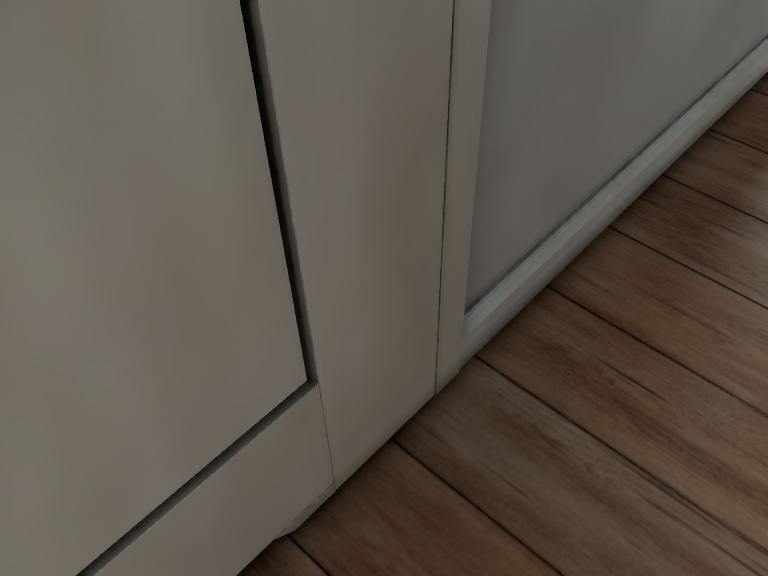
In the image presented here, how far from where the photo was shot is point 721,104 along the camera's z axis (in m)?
1.218

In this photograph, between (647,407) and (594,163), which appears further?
(594,163)

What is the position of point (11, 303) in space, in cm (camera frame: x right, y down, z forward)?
(-19.0, 0.8, 37.4)

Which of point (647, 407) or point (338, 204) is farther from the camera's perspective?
point (647, 407)

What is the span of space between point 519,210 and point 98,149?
0.563 m

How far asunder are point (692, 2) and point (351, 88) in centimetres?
64.6

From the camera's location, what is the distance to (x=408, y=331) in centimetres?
73.4

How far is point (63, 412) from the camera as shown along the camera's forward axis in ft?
1.444

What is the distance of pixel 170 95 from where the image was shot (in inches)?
15.07

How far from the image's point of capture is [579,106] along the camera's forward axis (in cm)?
82.2

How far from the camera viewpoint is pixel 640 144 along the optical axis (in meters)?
1.053

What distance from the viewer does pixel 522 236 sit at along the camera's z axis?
89.0 centimetres

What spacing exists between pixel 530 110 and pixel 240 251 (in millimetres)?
380

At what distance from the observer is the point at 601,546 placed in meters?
0.760

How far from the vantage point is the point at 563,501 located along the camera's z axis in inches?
31.25

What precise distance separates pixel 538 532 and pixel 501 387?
0.606 feet

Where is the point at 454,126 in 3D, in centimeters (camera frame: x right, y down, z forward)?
(5.8, -13.3, 60.5)

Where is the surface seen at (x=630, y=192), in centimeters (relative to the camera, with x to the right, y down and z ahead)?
(36.4, -14.1, 108.2)

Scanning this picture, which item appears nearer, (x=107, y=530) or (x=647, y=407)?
(x=107, y=530)

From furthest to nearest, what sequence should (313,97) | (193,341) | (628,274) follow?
(628,274) → (193,341) → (313,97)

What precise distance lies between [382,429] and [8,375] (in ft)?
1.560

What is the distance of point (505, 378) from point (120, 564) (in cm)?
50.3

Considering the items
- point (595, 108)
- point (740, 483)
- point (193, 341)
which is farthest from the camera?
point (595, 108)
